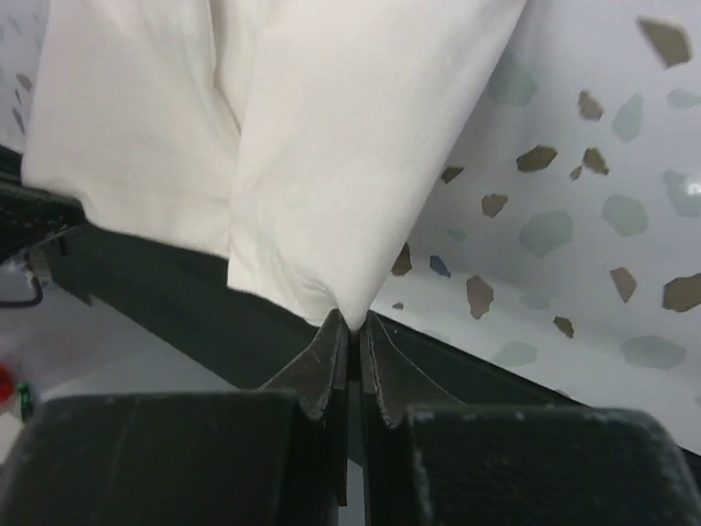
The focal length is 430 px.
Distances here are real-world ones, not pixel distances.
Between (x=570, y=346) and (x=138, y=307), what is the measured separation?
0.321 m

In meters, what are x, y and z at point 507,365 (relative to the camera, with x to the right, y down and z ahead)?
(0.066, 0.043, 0.192)

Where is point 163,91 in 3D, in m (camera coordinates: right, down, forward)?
(-0.094, -0.086, 0.205)

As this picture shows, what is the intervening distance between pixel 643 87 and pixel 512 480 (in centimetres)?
14.2

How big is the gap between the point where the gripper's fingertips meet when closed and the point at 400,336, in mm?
73

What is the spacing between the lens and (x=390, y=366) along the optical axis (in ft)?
0.308

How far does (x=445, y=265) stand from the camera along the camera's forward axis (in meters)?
0.189

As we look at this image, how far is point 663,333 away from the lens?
6.01 inches

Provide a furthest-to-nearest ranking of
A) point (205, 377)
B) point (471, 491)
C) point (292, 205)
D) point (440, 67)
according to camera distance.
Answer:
point (205, 377), point (292, 205), point (440, 67), point (471, 491)

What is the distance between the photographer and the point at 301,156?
17.0 centimetres

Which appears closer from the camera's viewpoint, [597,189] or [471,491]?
[471,491]

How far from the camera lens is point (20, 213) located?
213 millimetres

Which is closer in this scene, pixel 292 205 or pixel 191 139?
pixel 292 205

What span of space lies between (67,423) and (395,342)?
19.3 cm

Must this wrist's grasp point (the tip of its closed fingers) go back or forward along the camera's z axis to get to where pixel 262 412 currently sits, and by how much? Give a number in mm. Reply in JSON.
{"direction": "back", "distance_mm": 116}

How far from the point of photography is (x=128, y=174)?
0.225 meters

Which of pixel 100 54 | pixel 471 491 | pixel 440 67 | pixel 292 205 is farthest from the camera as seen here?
pixel 100 54

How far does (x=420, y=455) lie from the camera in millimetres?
32

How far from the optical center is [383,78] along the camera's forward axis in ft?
0.493

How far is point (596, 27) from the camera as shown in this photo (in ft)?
0.422

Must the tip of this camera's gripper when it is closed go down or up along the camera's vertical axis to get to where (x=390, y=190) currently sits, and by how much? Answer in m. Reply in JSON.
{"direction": "up", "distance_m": 0.045}

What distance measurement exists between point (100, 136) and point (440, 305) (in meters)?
0.191

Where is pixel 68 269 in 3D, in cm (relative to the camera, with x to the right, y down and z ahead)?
(-27.0, -0.1, 39.6)

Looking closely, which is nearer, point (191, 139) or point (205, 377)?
point (191, 139)

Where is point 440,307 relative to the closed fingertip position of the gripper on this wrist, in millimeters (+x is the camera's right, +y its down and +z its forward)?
(39, -1, 50)

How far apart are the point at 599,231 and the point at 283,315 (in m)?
0.173

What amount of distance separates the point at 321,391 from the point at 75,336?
0.494 meters
